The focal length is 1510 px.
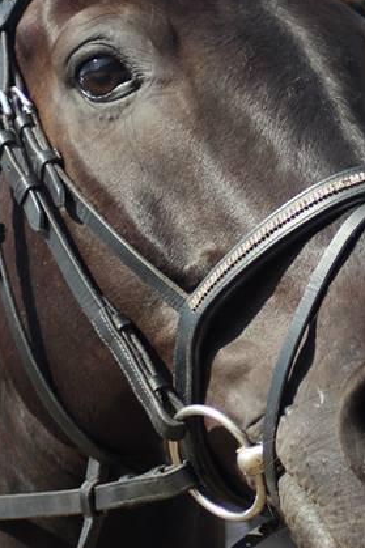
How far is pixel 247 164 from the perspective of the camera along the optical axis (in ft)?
8.31

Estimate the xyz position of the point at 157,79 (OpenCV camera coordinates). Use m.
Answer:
(-0.04, -0.34, 2.65)

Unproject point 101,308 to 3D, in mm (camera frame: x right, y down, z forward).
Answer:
(-141, 59, 2661)

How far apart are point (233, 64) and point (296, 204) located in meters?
0.32

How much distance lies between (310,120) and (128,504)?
74cm

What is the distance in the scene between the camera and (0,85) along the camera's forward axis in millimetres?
2928

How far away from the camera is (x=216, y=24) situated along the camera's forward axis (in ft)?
8.78

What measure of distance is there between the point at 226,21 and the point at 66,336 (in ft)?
2.10

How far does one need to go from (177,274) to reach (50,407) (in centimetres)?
39

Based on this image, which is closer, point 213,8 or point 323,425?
point 323,425

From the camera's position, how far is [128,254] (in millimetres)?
2630

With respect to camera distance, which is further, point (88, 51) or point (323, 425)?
point (88, 51)

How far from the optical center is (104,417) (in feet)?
9.00

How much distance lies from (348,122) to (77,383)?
2.23 ft

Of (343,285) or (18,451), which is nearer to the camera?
(343,285)

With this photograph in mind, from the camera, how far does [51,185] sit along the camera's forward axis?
276cm

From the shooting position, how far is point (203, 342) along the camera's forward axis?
2.53 meters

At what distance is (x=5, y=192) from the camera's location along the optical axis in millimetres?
2914

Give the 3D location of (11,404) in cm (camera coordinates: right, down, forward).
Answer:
(-33, 25, 297)

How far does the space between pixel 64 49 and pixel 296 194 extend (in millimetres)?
589

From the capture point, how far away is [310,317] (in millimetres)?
2341
